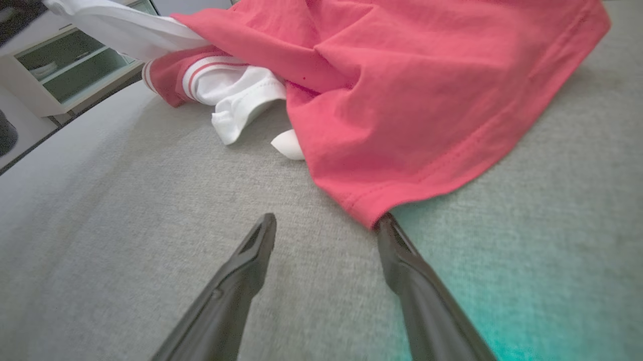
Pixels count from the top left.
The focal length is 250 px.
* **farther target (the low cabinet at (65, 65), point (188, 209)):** the low cabinet at (65, 65)
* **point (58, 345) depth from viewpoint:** 119 mm
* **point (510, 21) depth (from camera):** 114 mm
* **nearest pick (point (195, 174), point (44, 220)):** point (195, 174)
